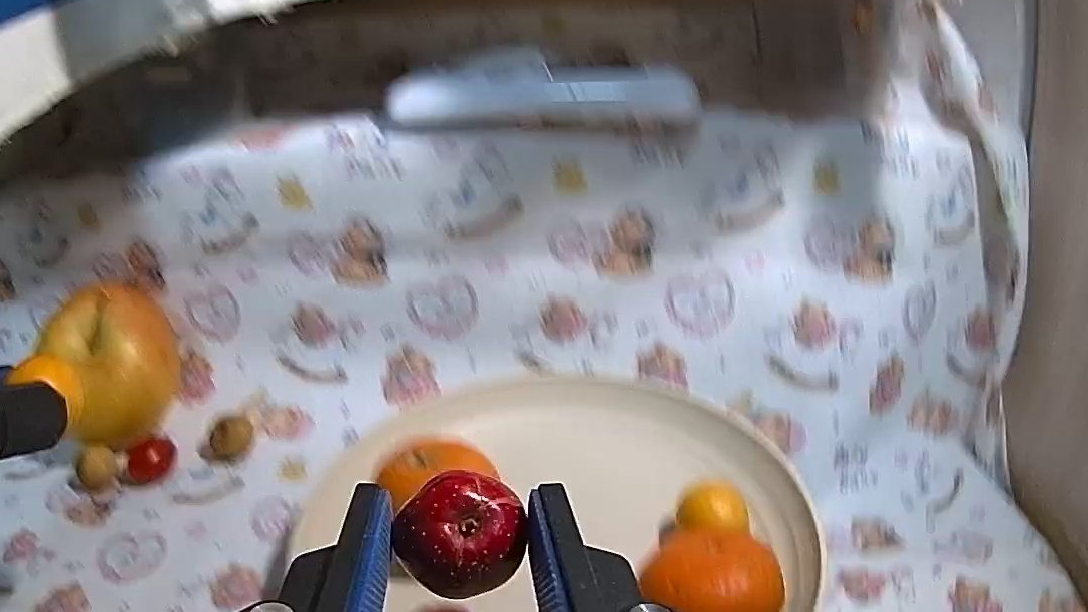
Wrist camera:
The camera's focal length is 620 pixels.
> hey, quick one: which side does the plate at column 790, row 499 need to scoot toward to be centred horizontally in the picture?
left
> would the small yellow fruit at column 715, row 506 travel farther from the camera or closer to it on its way to the small red apple?
closer
> If we moved the small yellow fruit at column 715, row 506 instead of the camera, which way sideways would it need to go to be horizontally centred in the photo?
left
> relative to the small yellow fruit at column 715, row 506, is the small red apple left or right in the picture?
left
> Compared with the small red apple, is the plate at column 790, row 499 farther from the camera or closer to it?
farther
> Is the small red apple broader than 0.01 metres?
yep
